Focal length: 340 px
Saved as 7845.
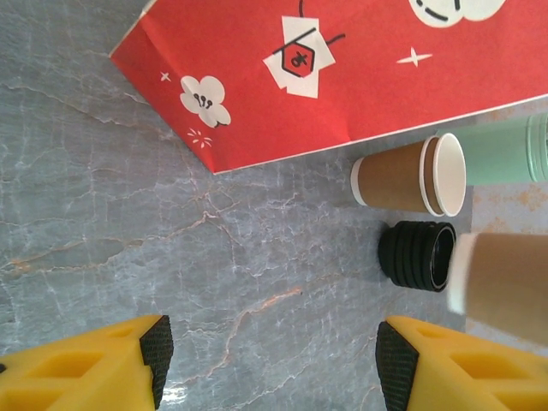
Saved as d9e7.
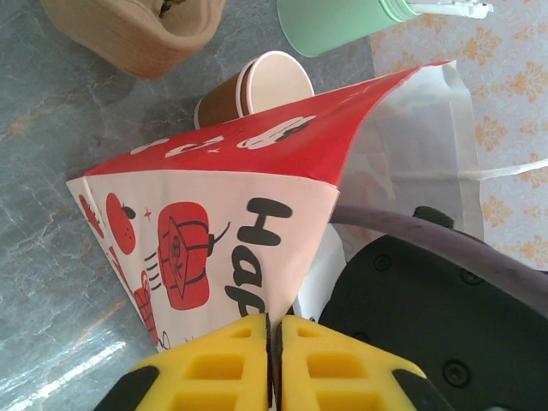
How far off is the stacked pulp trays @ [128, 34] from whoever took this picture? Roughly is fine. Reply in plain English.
The camera is separated from the stacked pulp trays @ [128, 34] by 22 cm.

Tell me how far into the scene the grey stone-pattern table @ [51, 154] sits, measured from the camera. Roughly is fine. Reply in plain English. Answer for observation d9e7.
The scene depth at the grey stone-pattern table @ [51, 154] is 27 cm.

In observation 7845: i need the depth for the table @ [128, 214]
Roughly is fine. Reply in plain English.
The camera sees the table @ [128, 214] at a depth of 23 cm.

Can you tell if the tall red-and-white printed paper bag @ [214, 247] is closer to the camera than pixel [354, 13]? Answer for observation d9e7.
yes

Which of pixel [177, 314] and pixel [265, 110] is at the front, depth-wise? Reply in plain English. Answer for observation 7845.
Comparing pixel [177, 314] and pixel [265, 110], the smaller distance from the camera belongs to pixel [265, 110].

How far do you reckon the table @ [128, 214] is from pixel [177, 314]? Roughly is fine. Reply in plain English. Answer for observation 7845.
The direct distance between the table @ [128, 214] and pixel [177, 314] works out to 8 cm.

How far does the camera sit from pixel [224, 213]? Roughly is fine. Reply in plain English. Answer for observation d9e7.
The distance between the lens and pixel [224, 213] is 11 cm.

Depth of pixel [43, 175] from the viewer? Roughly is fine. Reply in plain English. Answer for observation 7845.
The image puts pixel [43, 175] at a depth of 19 cm.

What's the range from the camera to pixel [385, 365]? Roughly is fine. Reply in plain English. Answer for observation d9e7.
The range from the camera to pixel [385, 365] is 6 cm.

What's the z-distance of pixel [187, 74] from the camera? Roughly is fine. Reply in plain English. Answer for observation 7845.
Along the camera's viewing axis, pixel [187, 74] is 19 cm out.

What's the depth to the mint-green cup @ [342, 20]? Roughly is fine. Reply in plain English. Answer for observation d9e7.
The scene depth at the mint-green cup @ [342, 20] is 40 cm.

